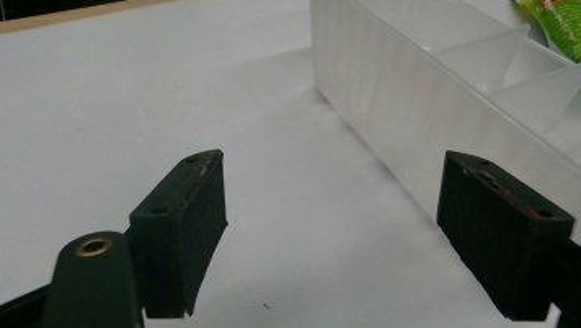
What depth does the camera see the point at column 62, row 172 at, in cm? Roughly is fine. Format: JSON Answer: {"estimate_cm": 23}
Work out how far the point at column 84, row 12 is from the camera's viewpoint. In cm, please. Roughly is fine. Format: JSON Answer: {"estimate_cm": 37}
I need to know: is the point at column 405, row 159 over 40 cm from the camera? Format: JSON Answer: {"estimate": false}
